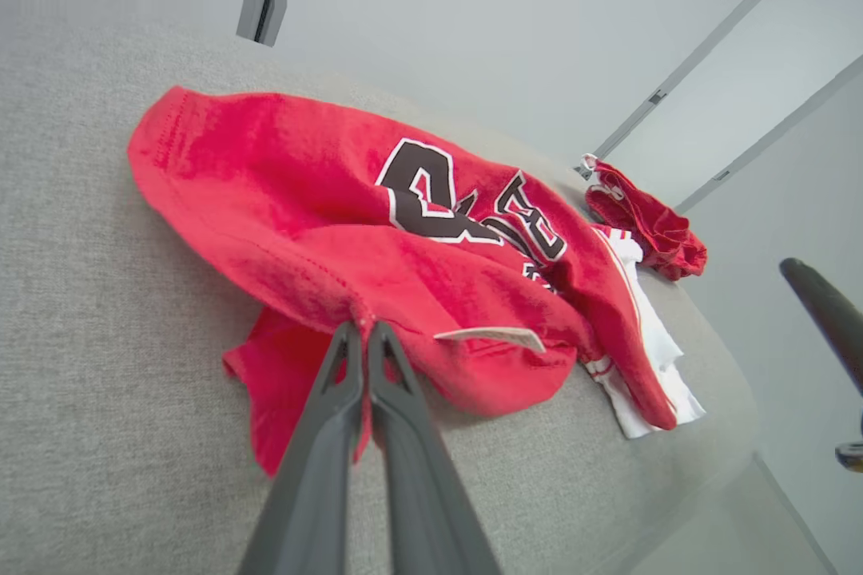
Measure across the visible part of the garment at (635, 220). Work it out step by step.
Actual size ≈ 17.1 cm
Opposite edges: (589, 188), (703, 268)
Size in pixels = √((703 − 589)² + (268 − 188)²) = 139 px
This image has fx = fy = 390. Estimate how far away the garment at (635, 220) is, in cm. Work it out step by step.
Distance from the camera = focal length × actual size ÷ size in pixels = 390 × 17.1 ÷ 139 = 48.0 cm
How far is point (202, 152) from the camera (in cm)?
19.3
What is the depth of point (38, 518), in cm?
10.8
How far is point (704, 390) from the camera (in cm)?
37.6
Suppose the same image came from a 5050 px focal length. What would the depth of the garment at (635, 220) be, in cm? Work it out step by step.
Distance from the camera = focal length × actual size ÷ size in pixels = 5050 × 17.1 ÷ 139 = 621.3 cm
